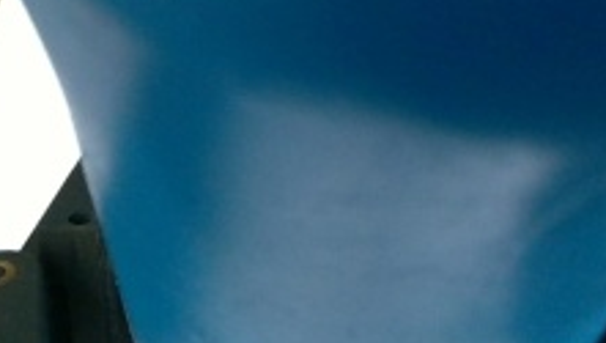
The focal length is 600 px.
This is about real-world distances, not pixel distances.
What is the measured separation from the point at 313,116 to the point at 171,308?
3.5 cm

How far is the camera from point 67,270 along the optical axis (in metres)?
0.08

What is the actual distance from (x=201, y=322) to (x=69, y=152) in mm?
308

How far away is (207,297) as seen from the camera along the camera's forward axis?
0.06 meters

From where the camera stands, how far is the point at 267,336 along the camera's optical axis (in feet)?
0.21

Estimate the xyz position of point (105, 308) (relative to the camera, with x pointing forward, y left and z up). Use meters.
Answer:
(0.080, 0.027, -0.019)

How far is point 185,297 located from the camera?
0.214ft

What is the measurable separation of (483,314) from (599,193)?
18mm

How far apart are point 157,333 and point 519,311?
4.2 centimetres

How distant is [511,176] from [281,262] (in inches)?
0.84

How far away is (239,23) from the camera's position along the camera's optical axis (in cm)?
4.0

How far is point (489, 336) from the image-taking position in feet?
0.21

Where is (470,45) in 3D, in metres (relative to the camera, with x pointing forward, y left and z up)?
(0.041, -0.011, 0.008)

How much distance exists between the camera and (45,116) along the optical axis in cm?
36.0

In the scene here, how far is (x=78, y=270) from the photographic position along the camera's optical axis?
0.08 m

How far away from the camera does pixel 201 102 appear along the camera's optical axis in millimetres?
45

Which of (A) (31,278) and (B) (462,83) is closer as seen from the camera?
(B) (462,83)

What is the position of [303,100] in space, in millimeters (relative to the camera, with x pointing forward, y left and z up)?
(43, 0, 5)
